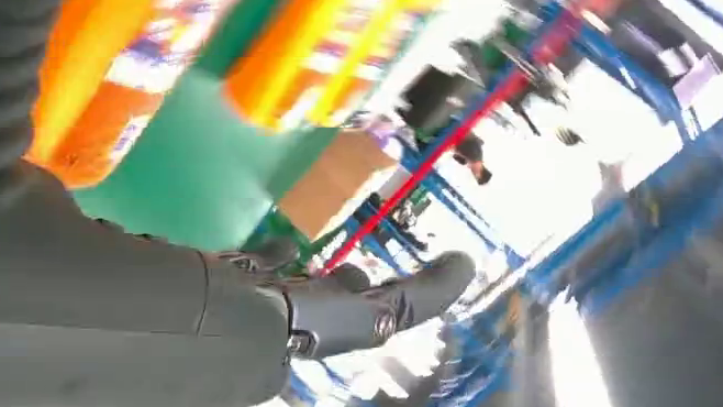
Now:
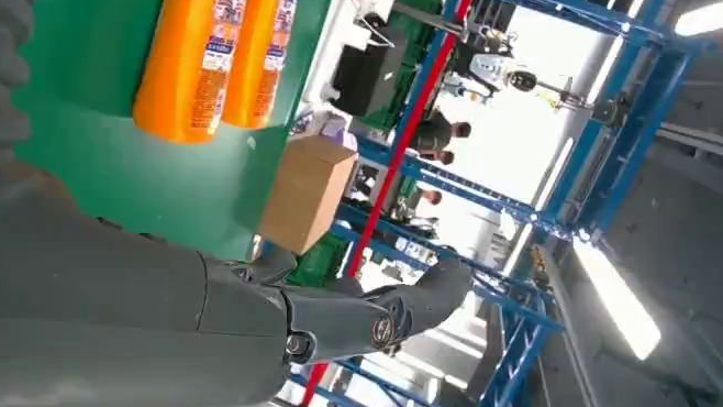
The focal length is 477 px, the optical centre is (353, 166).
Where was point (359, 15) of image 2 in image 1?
[453, 38]
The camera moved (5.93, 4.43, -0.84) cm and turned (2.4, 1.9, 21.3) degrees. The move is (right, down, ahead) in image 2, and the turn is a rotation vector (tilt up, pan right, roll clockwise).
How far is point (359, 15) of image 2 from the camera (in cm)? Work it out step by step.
Same point in image 1: (453, 38)
Lens distortion: small
Corrected for the turn = (453, 38) rotated by (-2.4, -1.9, -21.3) degrees = (387, 35)
Disparity in x = 387 − 359 = 28 px
Pixels from centre = 387 − 353 = 34 px
Depth = (focal length × move right − pixels from centre × move ahead) / disparity = (477 × 5.93 − 34 × (-0.84)) / 28 = (2828.61 − (-28.56)) / 28 = 2857.17 / 28 = 102.0 cm
